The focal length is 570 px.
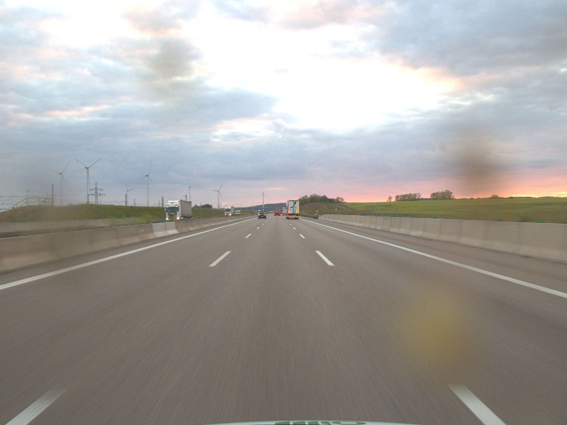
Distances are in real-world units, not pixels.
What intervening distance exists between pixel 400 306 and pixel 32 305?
20.1 feet

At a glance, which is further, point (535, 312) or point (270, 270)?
point (270, 270)

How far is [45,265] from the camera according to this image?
1634 cm

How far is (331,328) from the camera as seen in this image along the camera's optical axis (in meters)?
7.72

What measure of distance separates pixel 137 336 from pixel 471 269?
1117 cm

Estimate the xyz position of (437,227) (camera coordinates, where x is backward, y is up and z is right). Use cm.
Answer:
(-3262, -83, 882)

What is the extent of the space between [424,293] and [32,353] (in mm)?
7209

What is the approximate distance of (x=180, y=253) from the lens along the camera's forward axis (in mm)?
22056

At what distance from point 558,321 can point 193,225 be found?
3970 centimetres

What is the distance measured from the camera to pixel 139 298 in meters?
10.4

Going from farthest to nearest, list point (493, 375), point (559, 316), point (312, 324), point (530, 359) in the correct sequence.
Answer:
1. point (559, 316)
2. point (312, 324)
3. point (530, 359)
4. point (493, 375)

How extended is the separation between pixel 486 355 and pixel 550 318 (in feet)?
9.17

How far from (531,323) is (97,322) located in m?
6.12

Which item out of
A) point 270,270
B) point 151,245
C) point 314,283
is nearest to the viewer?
point 314,283

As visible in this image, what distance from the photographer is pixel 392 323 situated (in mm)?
8129

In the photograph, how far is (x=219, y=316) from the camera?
8.64 metres

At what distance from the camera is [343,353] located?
249 inches

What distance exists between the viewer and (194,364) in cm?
585

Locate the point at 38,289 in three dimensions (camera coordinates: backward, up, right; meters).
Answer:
(-11.63, -1.49, -4.96)

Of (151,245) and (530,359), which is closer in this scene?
(530,359)

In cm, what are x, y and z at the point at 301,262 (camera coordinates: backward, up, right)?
(-1776, -149, 57)

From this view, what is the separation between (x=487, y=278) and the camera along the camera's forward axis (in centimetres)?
1358

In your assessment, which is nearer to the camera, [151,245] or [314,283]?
[314,283]
